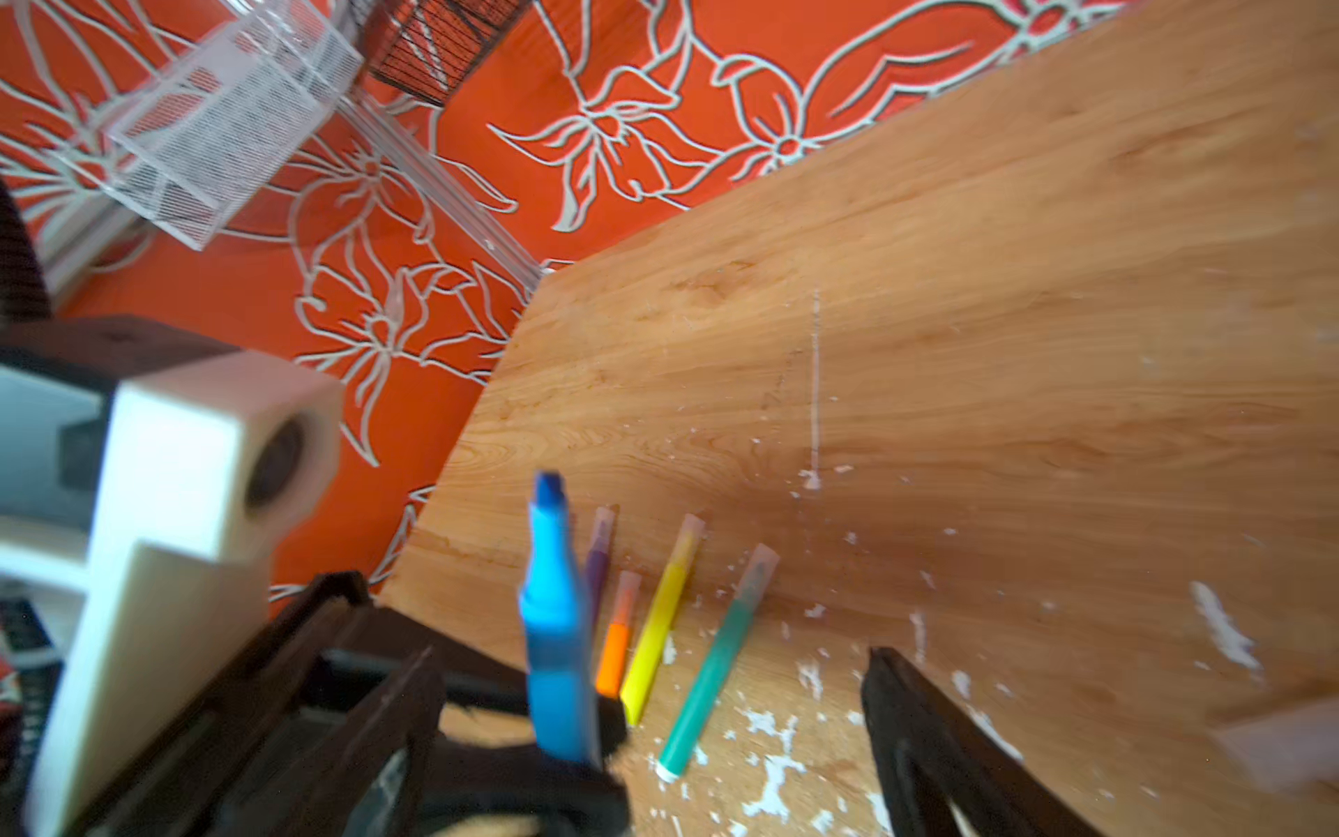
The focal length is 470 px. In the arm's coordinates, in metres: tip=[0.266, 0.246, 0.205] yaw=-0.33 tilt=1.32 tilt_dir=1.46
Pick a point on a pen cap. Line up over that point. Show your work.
Pen cap: pixel (764, 559)
Spot straight below the gripper: (939, 795)
Error right in the image ≈ -0.057 m
Error up in the image ≈ 0.114 m
Image right, in the arm's axes = (cos(yaw), sin(yaw)) = (cos(-0.33), sin(-0.33)) = (0.946, -0.324)
Image up, in the arm's axes = (-sin(yaw), cos(yaw)) = (0.324, 0.946)
Move = error right * image right + error up * image up = -0.057 * (0.946, -0.324) + 0.114 * (0.324, 0.946) = (-0.017, 0.126) m
Target = tip + move = (0.266, 0.246) + (-0.017, 0.126) = (0.249, 0.372) m
Length of the move = sqrt((-0.017)^2 + 0.126^2) = 0.127 m
Lined up before moving (within 0.02 m)? 0.127 >= 0.02, so no
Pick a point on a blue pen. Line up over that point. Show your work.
Blue pen: pixel (565, 612)
Spot straight below the gripper: (939, 795)
Error right in the image ≈ -0.046 m
Error up in the image ≈ 0.027 m
Image right, in the arm's axes = (cos(yaw), sin(yaw)) = (cos(-0.33), sin(-0.33)) = (0.946, -0.324)
Image up, in the arm's axes = (-sin(yaw), cos(yaw)) = (0.324, 0.946)
Move = error right * image right + error up * image up = -0.046 * (0.946, -0.324) + 0.027 * (0.324, 0.946) = (-0.035, 0.040) m
Target = tip + move = (0.266, 0.246) + (-0.035, 0.040) = (0.231, 0.286) m
Length of the move = sqrt((-0.035)^2 + 0.040^2) = 0.053 m
Lined up before moving (within 0.02 m)? 0.053 >= 0.02, so no
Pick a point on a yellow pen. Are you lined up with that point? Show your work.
Yellow pen: pixel (644, 667)
Spot straight below the gripper: (939, 795)
Error right in the image ≈ -0.152 m
Error up in the image ≈ 0.071 m
Image right, in the arm's axes = (cos(yaw), sin(yaw)) = (cos(-0.33), sin(-0.33)) = (0.946, -0.324)
Image up, in the arm's axes = (-sin(yaw), cos(yaw)) = (0.324, 0.946)
Move = error right * image right + error up * image up = -0.152 * (0.946, -0.324) + 0.071 * (0.324, 0.946) = (-0.121, 0.116) m
Target = tip + move = (0.266, 0.246) + (-0.121, 0.116) = (0.145, 0.362) m
Length of the move = sqrt((-0.121)^2 + 0.116^2) = 0.168 m
Lined up (within 0.02 m)? 0.168 >= 0.02, so no
